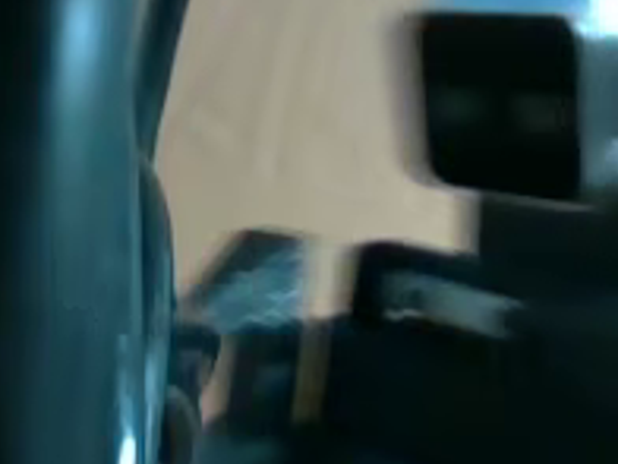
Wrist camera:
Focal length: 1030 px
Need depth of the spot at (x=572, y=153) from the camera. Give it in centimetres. 22.2 centimetres
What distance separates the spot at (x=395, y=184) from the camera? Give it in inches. 36.1 inches
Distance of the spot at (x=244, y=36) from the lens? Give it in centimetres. 89.3 centimetres
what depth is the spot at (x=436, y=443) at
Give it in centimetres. 25.0 centimetres
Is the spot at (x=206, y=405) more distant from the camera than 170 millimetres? Yes
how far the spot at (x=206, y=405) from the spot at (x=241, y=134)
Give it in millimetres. 694 millimetres
